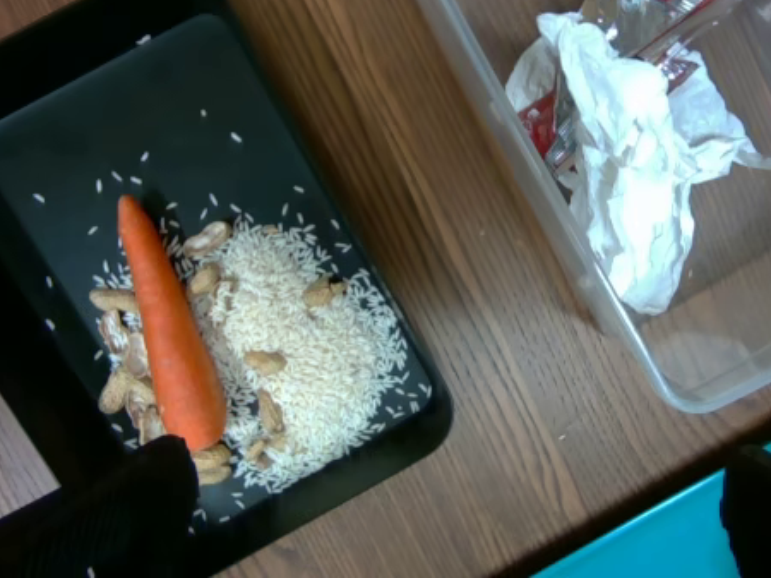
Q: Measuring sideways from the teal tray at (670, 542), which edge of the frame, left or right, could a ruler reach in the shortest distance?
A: right
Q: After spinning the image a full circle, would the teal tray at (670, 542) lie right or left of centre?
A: right
